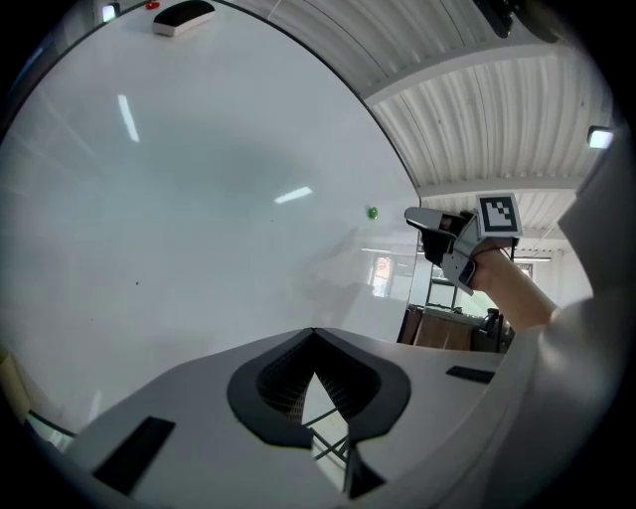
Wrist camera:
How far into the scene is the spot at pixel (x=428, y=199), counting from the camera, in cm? ~211.5 centimetres
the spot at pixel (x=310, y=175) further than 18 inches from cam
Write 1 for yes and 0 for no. 0
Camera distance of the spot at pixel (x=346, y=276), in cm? ~29.0 centimetres
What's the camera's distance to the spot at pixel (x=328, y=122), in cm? ~23.8 centimetres
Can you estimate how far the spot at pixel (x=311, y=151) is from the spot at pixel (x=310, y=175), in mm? ~43 millimetres
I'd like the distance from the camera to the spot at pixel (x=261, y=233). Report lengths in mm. ~176 millimetres
